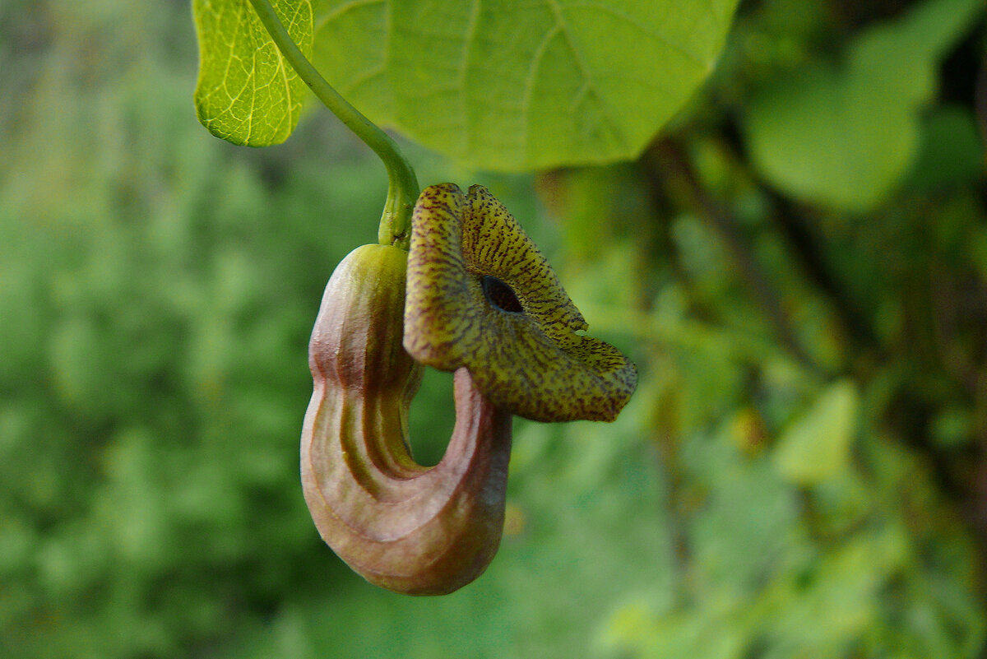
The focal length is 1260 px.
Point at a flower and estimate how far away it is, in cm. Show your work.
Position in the image: (502, 313)
Opposite edges: (414, 213), (603, 420)
Apparent size = √((603 - 414)² + (420 - 213)²) = 280 px
Real size ≈ 3.1 cm
Depth = focal length · real size / apparent size = 1260 · 3.1 / 280 = 13.9 cm
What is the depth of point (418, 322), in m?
0.132
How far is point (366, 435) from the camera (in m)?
0.155
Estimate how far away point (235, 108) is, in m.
0.159
